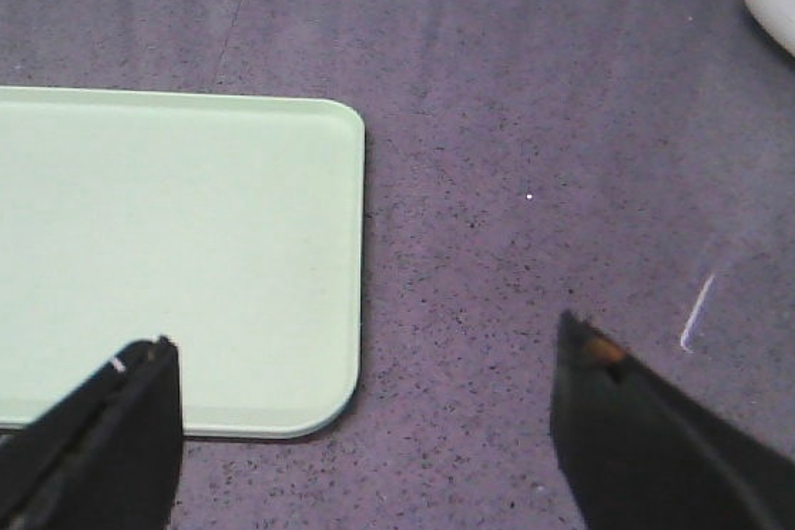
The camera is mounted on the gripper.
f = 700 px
<question>How big is the sideways gap from the hand to the tray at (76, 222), and which way?</question>
<answer>0.166 metres to the left</answer>
<question>Moving forward 0.22 metres along where it's aimed, does the hand stay short of the tray? (yes/no)</question>
<answer>yes</answer>
